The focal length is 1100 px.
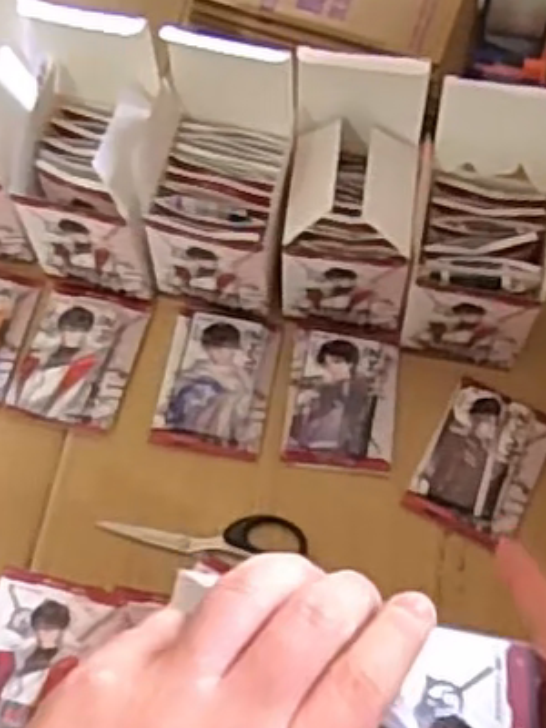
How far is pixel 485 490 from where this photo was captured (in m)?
0.717

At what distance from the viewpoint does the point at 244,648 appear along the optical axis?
12.50 inches

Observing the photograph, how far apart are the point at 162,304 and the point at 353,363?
0.489 feet

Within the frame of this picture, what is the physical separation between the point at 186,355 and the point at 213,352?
0.066 ft

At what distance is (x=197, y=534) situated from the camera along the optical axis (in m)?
0.717

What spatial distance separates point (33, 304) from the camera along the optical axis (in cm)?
79.3

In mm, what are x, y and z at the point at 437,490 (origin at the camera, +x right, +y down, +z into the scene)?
(108, 83, 723)

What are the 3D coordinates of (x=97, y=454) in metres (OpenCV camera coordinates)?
(-0.118, 0.060, 0.745)

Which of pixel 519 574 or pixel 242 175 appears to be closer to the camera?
pixel 519 574

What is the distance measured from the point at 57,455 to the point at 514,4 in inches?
19.49

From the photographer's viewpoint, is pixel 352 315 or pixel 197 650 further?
pixel 352 315

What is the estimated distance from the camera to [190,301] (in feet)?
2.580

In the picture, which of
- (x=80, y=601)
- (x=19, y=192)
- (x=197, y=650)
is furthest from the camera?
(x=19, y=192)

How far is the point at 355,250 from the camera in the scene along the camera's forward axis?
0.687 m

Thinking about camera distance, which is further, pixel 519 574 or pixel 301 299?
pixel 301 299

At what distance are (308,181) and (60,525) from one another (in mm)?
276

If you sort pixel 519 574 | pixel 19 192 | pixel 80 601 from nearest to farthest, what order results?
pixel 519 574, pixel 80 601, pixel 19 192

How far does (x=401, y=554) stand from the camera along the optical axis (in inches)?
28.12

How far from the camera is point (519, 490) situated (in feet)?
2.366

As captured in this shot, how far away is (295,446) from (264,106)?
24.2 cm

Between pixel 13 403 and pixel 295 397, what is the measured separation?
19.2 centimetres

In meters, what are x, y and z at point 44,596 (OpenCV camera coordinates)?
(-0.130, 0.132, 0.640)

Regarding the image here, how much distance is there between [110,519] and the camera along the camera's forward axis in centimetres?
72.8
